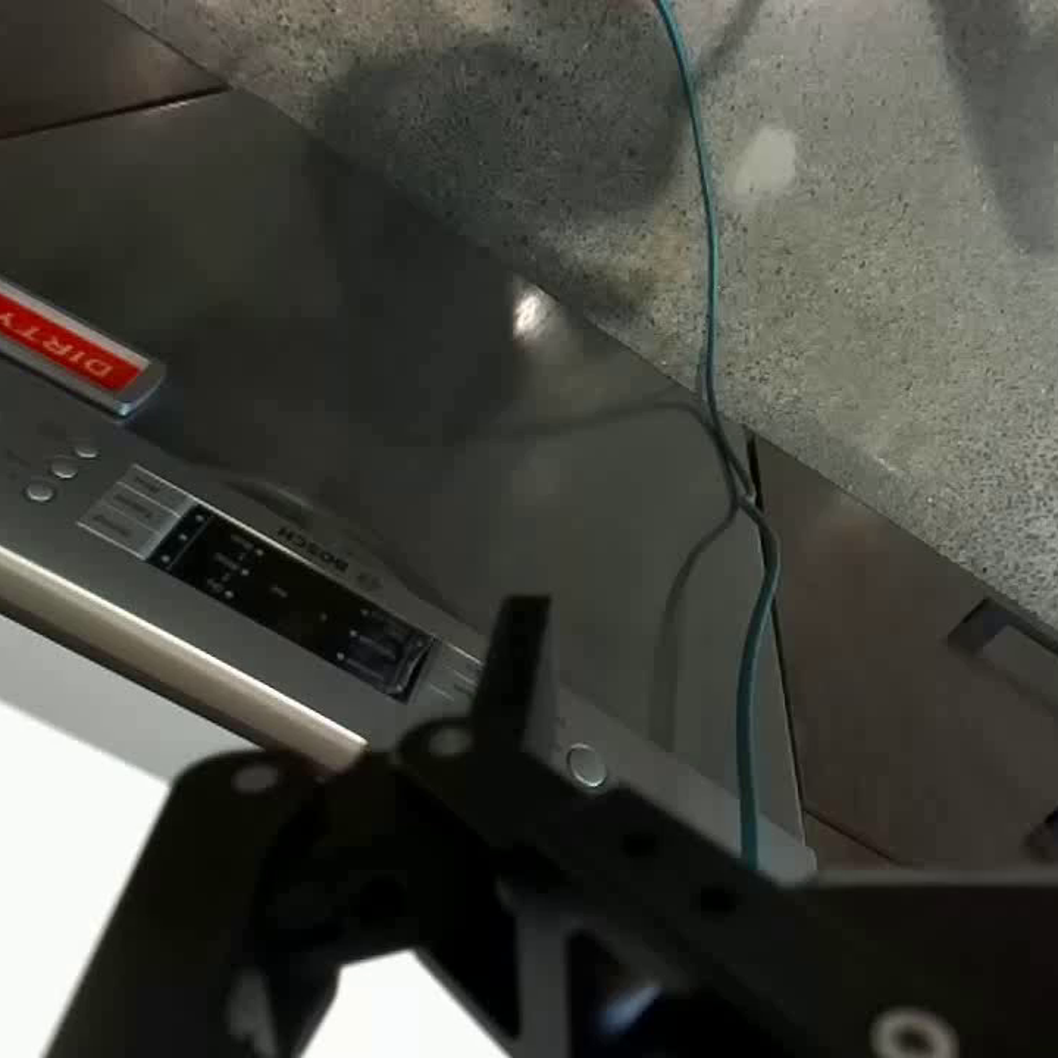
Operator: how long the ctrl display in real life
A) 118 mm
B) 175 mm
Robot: A)
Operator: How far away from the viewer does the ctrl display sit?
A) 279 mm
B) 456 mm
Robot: B)
